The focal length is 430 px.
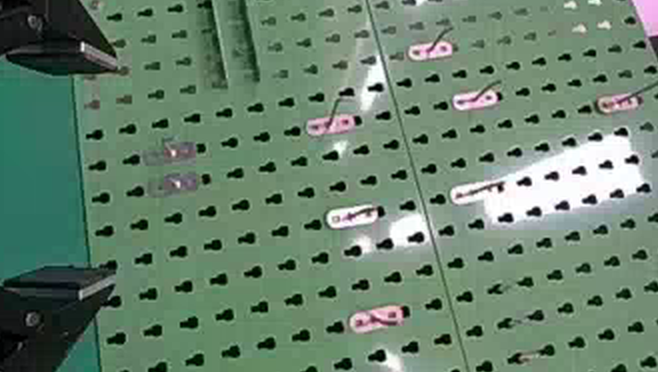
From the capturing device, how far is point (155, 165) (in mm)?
660

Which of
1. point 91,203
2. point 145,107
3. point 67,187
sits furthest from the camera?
point 145,107

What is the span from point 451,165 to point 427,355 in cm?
30.0

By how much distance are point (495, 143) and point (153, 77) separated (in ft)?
1.923

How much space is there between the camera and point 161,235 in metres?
0.641

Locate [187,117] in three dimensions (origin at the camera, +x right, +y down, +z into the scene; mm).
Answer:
(-231, -112, 683)

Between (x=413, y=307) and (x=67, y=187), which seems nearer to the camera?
(x=67, y=187)

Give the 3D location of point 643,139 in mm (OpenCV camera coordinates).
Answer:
(553, -84, 794)

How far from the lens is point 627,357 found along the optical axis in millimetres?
709

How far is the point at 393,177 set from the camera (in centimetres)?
73.4

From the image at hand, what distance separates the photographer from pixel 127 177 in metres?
0.651

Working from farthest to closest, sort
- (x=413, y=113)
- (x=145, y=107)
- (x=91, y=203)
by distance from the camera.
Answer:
(x=413, y=113), (x=145, y=107), (x=91, y=203)

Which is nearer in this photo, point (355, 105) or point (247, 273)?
point (247, 273)

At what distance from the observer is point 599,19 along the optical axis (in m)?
0.836

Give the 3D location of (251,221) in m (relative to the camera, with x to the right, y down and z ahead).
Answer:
(-0.121, 0.054, 0.665)

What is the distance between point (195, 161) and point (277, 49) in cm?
24.3

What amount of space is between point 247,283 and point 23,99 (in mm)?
385

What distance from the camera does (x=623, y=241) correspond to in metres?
0.748

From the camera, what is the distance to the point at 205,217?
0.655 meters

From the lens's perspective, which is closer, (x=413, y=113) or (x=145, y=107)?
(x=145, y=107)

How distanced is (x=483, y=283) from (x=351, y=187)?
25.5 centimetres

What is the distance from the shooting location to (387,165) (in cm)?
71.5

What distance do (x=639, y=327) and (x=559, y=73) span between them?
0.442 meters
